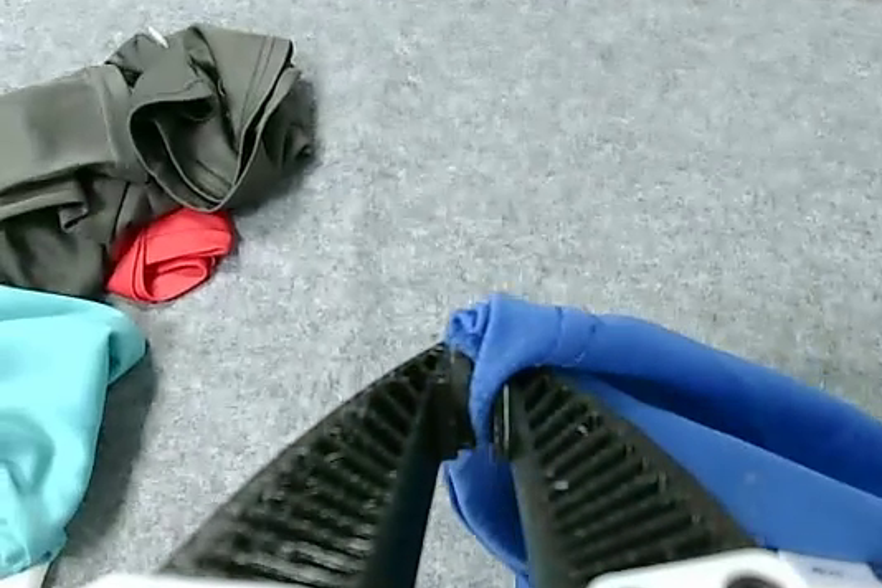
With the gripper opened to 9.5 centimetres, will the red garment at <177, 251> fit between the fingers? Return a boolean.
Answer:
True
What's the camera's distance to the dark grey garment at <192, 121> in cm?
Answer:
45.0
